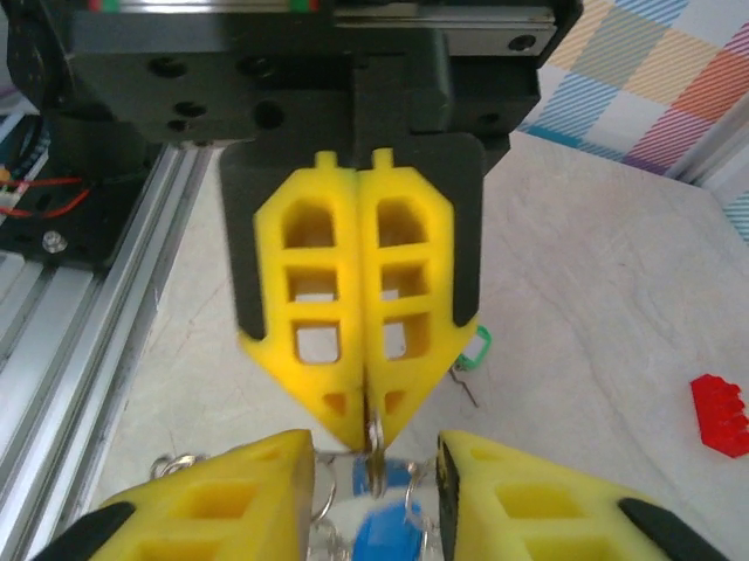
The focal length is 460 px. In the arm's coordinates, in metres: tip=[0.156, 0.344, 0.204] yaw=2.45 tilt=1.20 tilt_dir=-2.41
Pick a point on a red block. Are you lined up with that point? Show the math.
Red block: pixel (720, 413)
Spot straight below the gripper: (372, 459)
Error right in the image ≈ 0.370 m
Error up in the image ≈ 0.133 m
Image right, in the arm's axes = (cos(yaw), sin(yaw)) = (cos(2.45), sin(2.45)) = (-0.770, 0.638)
Image up, in the arm's axes = (-sin(yaw), cos(yaw)) = (-0.638, -0.770)
Move = error right × image right + error up × image up = 0.370 × (-0.770, 0.638) + 0.133 × (-0.638, -0.770) = (-0.370, 0.134) m
New position = tip + move = (0.156, 0.344) + (-0.370, 0.134) = (-0.214, 0.478) m
Length of the move = √((-0.370)² + 0.134²) = 0.394 m
Lined up (within 0.02 m)? 0.394 ≥ 0.02, so no
